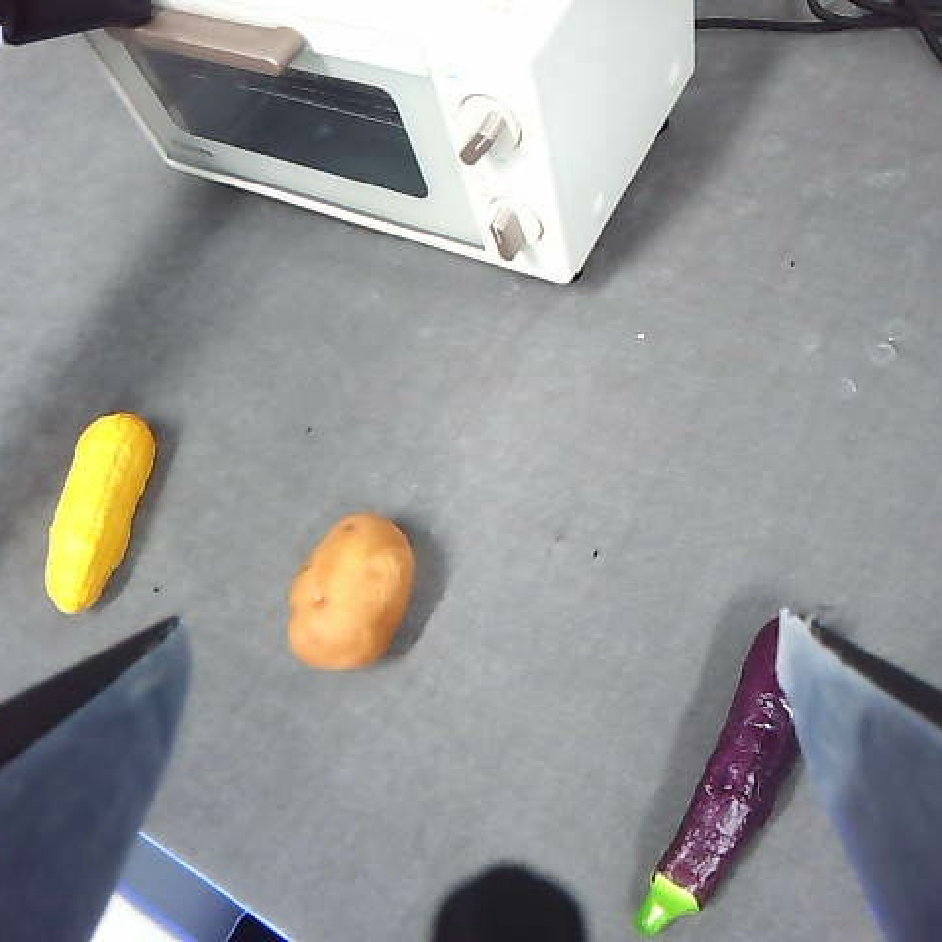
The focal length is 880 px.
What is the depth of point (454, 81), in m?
0.461
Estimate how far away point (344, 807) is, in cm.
8.0
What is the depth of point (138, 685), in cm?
9.0
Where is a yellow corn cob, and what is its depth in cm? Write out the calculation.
Position in the image: (101, 511)
Edge pixels: (63, 613), (130, 412)
Apparent span = √((130 - 63)² + (613 - 412)²) = 212 px
True span ≈ 13.5 cm
Distance from the camera = focal length × true span / apparent span = 880 × 13.5 / 212 = 56.0 cm
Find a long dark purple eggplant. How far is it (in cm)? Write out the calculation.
Position in the image: (736, 776)
Edge pixels: (706, 772), (774, 801)
Apparent span = √((774 - 706)² + (801 - 772)²) = 74 px
True span ≈ 3.5 cm
Distance from the camera = focal length × true span / apparent span = 880 × 3.5 / 74 = 41.6 cm
